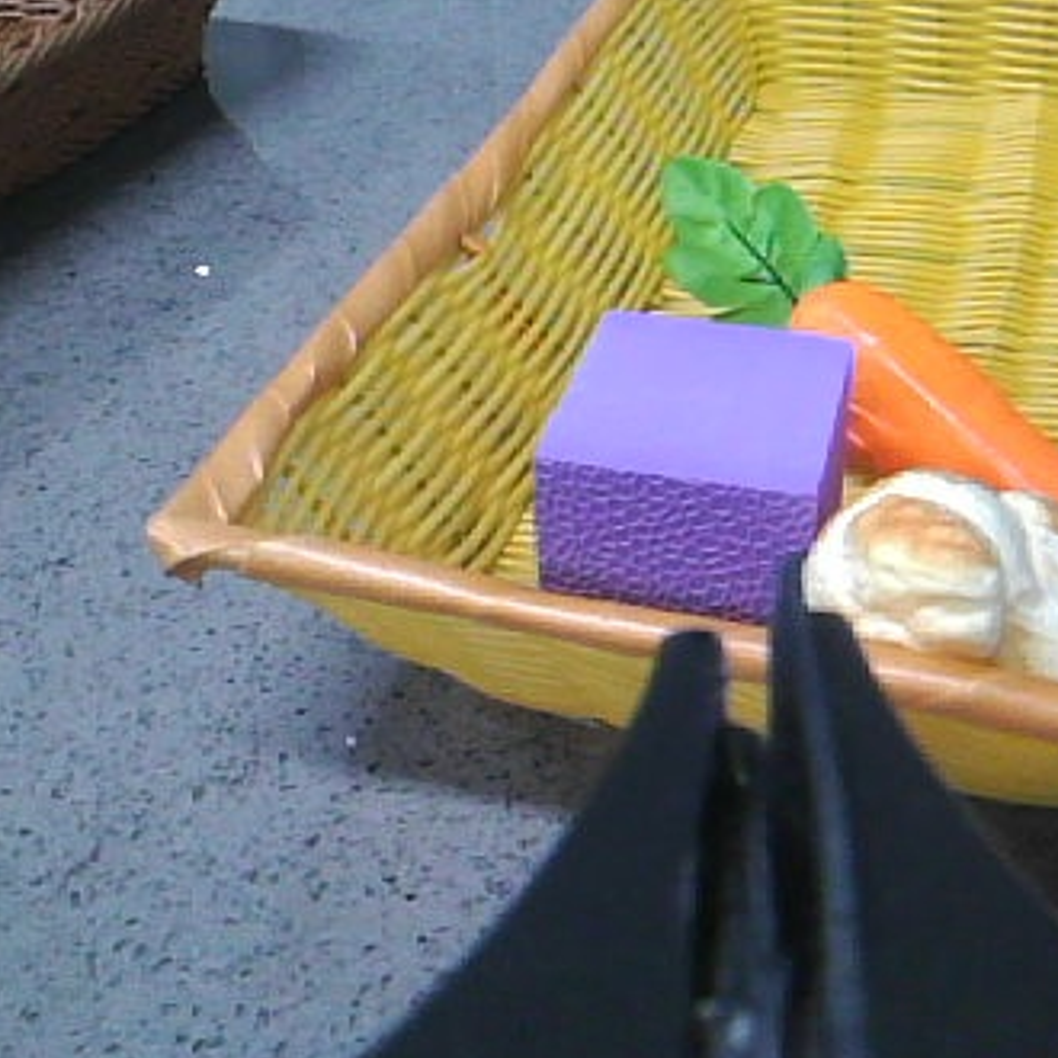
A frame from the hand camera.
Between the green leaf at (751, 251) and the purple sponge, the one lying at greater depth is the green leaf.
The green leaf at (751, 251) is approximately 5.2 centimeters in width.
